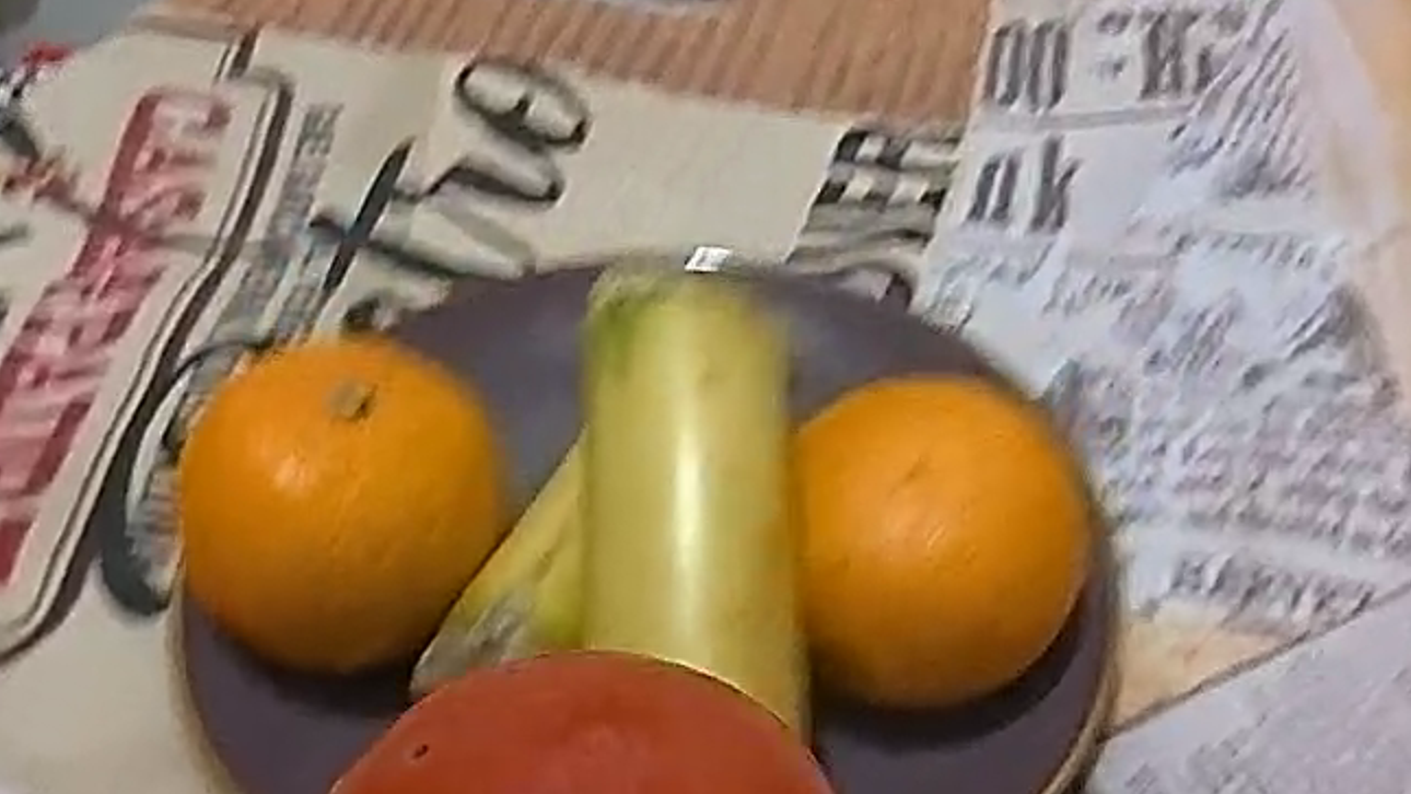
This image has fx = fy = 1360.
Is the orange at (344, 477) too wide to fit between gripper fingers opened all the way to 4 cm? yes
As the image shows it, is the dark round plate at (963, 784) left or right of the orange at (344, 477)? right
If the robot picked up the orange at (344, 477) and carried it over to the dark round plate at (963, 784), would it move up or down in the image? down
